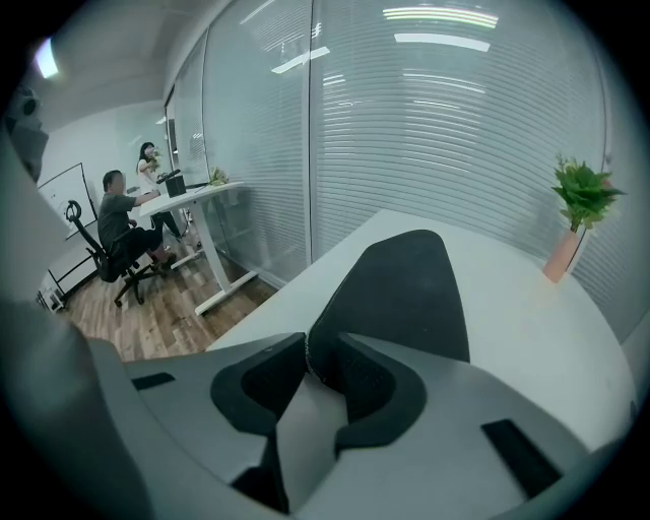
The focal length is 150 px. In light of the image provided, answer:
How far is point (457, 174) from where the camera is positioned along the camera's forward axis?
0.35 meters

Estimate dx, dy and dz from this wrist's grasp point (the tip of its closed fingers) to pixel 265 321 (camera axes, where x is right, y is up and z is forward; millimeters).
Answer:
(-51, -11, 32)

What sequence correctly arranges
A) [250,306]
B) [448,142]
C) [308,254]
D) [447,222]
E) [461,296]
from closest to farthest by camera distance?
[461,296] < [448,142] < [447,222] < [308,254] < [250,306]

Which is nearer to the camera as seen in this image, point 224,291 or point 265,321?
point 265,321

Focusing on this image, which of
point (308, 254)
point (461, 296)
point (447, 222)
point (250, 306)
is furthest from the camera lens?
point (250, 306)

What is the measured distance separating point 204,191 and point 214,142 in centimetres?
61.0

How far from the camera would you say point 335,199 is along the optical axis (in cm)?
63.7

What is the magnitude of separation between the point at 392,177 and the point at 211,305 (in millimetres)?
1444

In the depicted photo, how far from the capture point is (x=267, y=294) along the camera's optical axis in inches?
48.17

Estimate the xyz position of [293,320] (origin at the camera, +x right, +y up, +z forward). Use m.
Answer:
(-0.030, -0.063, 0.141)

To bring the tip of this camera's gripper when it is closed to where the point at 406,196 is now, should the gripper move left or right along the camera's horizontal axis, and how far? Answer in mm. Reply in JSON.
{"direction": "right", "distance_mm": 293}

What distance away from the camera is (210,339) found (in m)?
0.84

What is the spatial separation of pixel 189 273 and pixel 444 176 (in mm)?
2192

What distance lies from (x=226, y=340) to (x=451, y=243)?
442 millimetres

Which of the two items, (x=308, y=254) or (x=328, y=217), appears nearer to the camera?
(x=328, y=217)

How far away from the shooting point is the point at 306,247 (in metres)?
0.86

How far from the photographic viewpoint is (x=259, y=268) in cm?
134.0

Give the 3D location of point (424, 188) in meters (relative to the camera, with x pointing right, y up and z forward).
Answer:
(0.331, 0.225, 0.433)

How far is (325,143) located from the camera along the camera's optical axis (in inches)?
21.22

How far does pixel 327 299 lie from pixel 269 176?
33.39 inches

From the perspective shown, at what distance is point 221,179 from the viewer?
88.0 centimetres

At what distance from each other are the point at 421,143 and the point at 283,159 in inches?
24.00

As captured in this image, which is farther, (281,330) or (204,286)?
(204,286)

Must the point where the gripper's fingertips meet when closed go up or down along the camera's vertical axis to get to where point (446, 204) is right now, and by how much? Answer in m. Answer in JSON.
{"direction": "up", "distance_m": 0.222}

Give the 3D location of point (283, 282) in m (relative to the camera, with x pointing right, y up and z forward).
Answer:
(-0.324, -0.215, 1.195)

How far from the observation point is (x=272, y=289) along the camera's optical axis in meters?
1.26

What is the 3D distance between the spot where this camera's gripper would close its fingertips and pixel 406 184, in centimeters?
54.4
